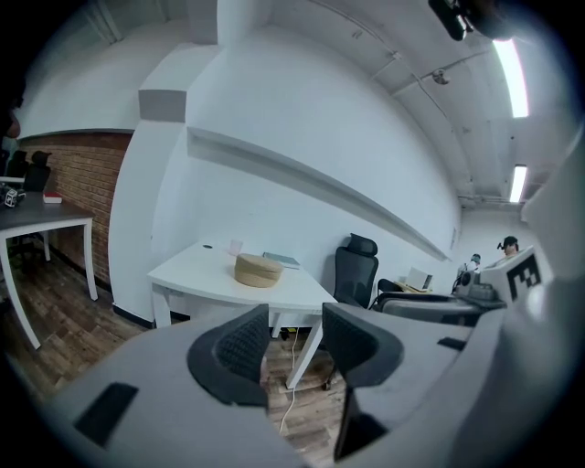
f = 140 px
what is distance of the box at column 258, row 270 to the camera
=> Approximately 546 mm.
What's the length of the vector from the surface at column 228, row 157 to the box at column 258, row 270?
=> Approximately 840 mm.
Is the surface at column 302, row 302 nearer to the camera than the surface at column 212, row 146, or the other way round?
=> The surface at column 302, row 302.
Given the surface at column 385, row 222 and the surface at column 356, row 348, return the one farther from the camera.
=> The surface at column 385, row 222.
